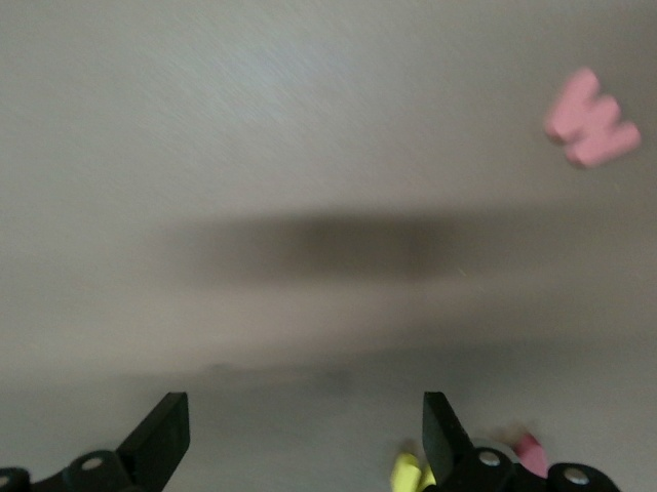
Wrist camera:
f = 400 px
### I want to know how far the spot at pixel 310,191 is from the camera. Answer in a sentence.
The camera's distance to the spot at pixel 310,191 comes out to 166mm.

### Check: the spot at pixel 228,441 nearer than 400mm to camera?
Yes.

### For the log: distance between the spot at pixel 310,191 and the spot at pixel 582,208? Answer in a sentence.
The estimated distance from the spot at pixel 582,208 to the spot at pixel 310,191 is 118mm.

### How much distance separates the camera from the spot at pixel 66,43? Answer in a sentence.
The estimated depth of the spot at pixel 66,43 from the camera is 151mm.

